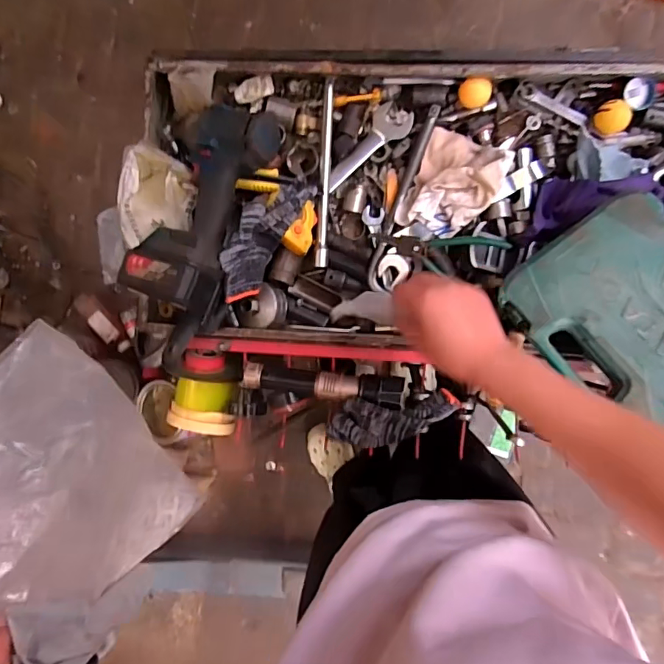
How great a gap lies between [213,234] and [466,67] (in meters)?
0.357

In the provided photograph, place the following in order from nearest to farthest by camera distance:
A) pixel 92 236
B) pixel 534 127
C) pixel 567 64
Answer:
pixel 567 64 → pixel 534 127 → pixel 92 236

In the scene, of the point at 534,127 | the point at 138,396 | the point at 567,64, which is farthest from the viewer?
the point at 138,396

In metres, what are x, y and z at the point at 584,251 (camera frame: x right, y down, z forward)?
(0.272, -0.087, 0.543)

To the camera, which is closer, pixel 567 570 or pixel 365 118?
pixel 567 570

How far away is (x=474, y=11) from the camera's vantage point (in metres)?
1.227

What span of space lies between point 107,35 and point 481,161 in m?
1.178

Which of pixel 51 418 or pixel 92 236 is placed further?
pixel 92 236

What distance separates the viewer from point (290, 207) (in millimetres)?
595

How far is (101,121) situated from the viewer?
1.360 m

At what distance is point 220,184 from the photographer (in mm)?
597

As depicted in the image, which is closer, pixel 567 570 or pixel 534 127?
pixel 567 570

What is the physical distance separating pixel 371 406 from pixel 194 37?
117.5 centimetres

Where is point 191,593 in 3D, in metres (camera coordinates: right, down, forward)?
(-0.408, 0.757, 1.460)

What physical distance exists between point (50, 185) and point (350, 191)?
1098mm

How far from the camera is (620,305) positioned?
20.90 inches

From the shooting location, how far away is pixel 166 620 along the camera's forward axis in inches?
58.73

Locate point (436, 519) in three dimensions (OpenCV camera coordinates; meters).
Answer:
(0.098, 0.175, 0.471)

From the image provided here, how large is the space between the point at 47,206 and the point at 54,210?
22 mm

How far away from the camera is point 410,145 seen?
64.8 centimetres

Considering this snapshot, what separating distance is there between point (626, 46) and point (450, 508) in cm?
126.0

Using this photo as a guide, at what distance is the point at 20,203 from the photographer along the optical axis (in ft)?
4.555

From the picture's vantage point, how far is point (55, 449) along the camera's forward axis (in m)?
0.448
